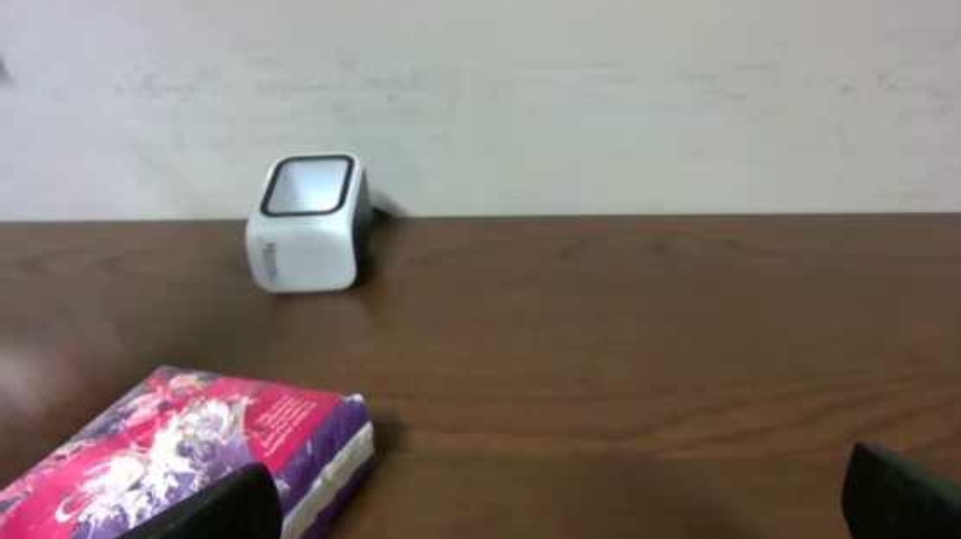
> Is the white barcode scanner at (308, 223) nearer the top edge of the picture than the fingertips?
Yes.
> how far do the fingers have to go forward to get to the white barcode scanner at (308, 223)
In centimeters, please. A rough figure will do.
37 centimeters.
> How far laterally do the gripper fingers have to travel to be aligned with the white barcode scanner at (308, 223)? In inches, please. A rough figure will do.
Left: 8 inches.
